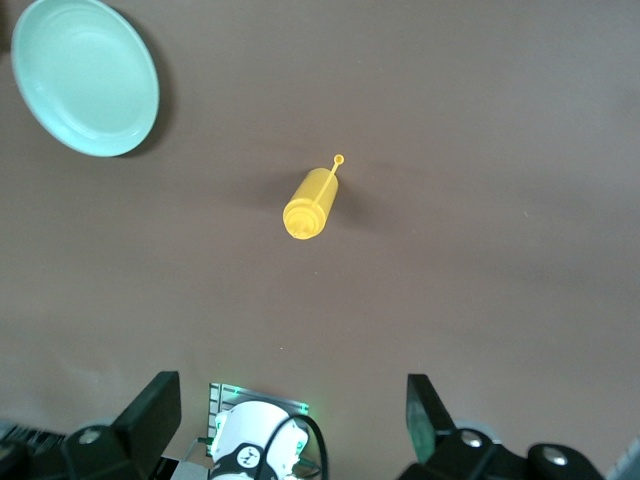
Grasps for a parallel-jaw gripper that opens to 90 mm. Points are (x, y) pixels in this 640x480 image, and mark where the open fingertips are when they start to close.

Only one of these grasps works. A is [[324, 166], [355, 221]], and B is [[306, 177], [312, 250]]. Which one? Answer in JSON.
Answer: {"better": "B", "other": "misses"}

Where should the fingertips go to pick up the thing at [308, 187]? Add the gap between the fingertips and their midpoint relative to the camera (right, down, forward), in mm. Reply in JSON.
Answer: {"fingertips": [[291, 186], [318, 242]], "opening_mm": 69, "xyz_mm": [-18, -29, 417]}

